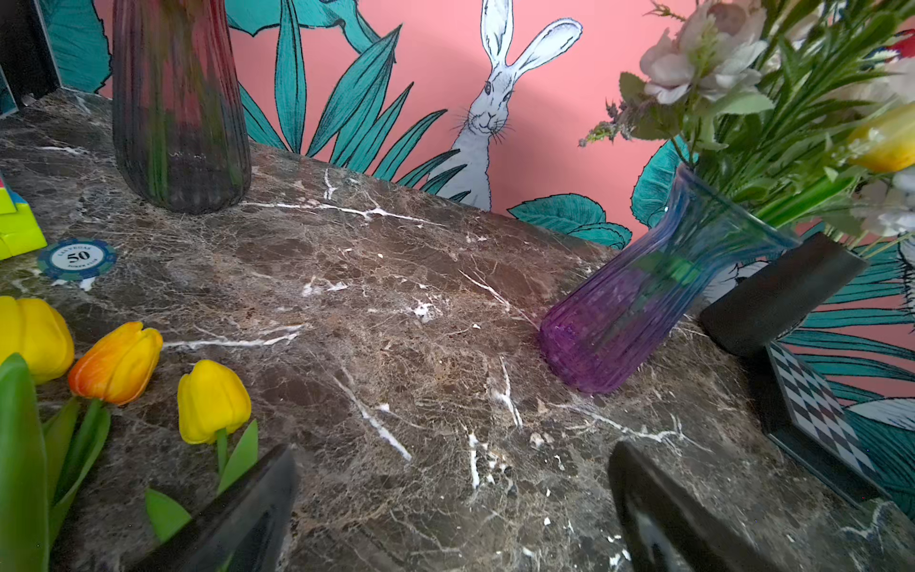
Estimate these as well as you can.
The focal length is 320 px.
> Left of the end effector or right of it, where's the poker chip located at x=77, y=259?
left
> Left of the end effector or right of it, where's the yellow tulip bud located at x=214, y=402?
left
> Left of the end effector or right of it, where's the purple vase located at x=602, y=330?
right
> Determine if the end effector, advanced 0.038m along its pointing direction, would still be short of the yellow tulip bud located at x=214, y=402. Reply YES or NO.
YES
> After going 0.4m forward, am I still short of the poker chip located at x=77, y=259? Reply YES or NO.
NO
